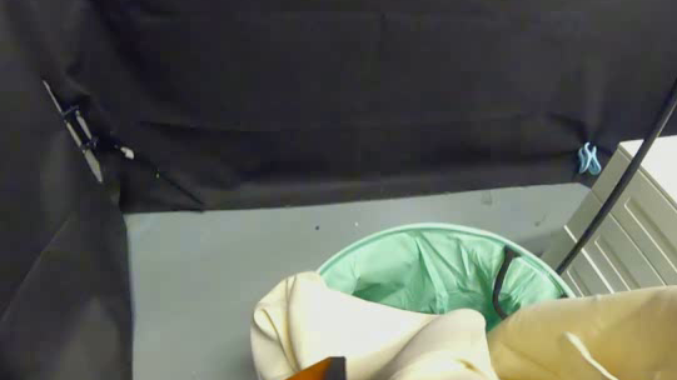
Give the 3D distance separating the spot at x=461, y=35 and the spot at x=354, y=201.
About 24.4 in, straight-line.
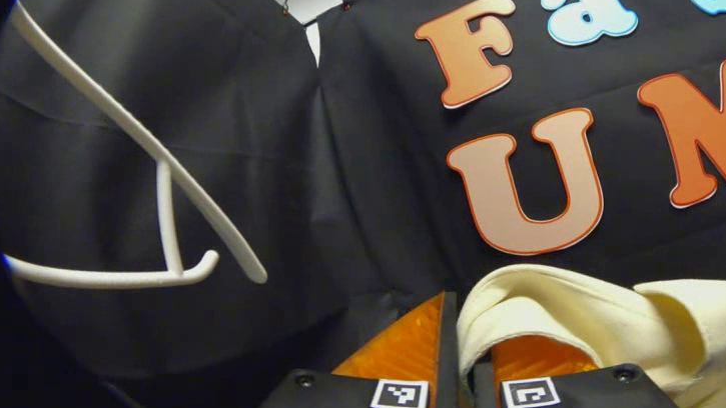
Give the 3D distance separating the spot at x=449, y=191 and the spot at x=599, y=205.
About 13.2 in, straight-line.
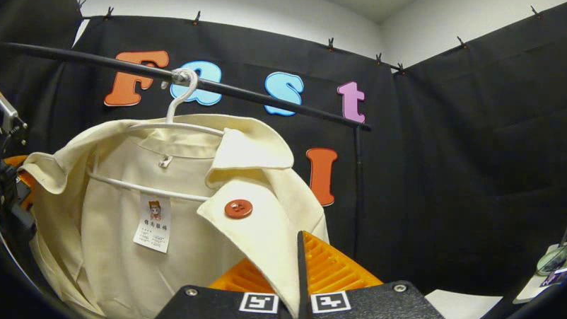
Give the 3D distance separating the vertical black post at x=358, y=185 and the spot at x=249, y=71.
About 32.8 in, straight-line.
